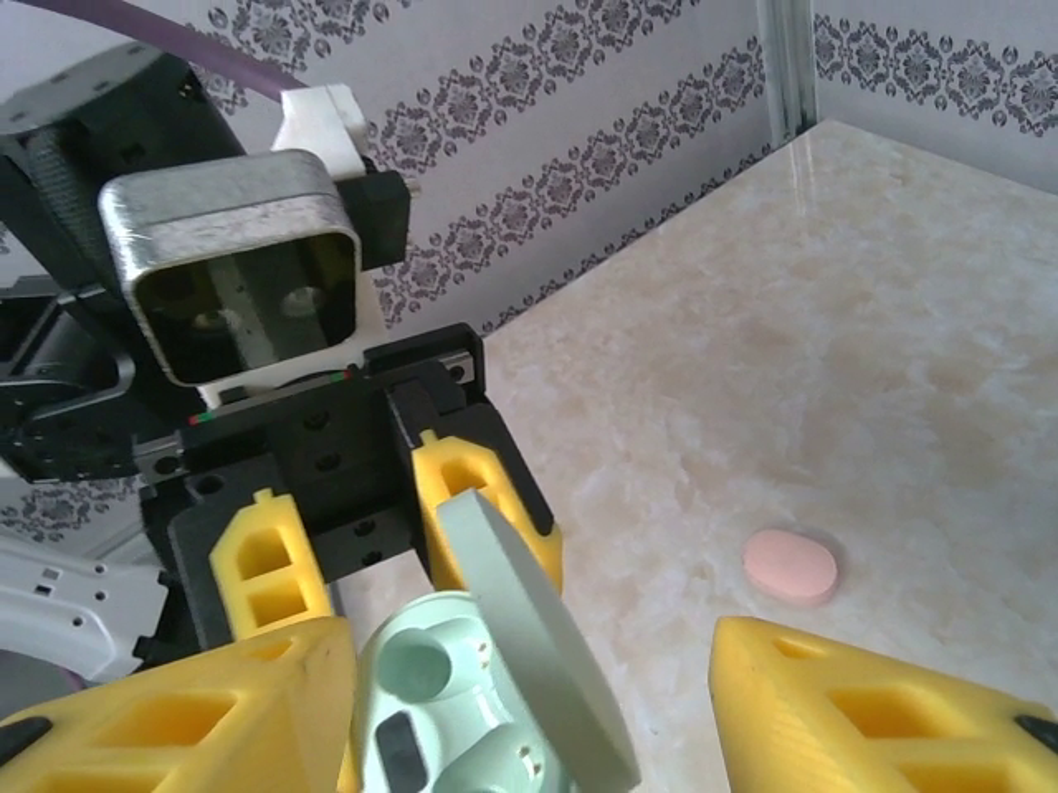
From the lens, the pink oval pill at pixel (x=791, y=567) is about 16.3 inches away.
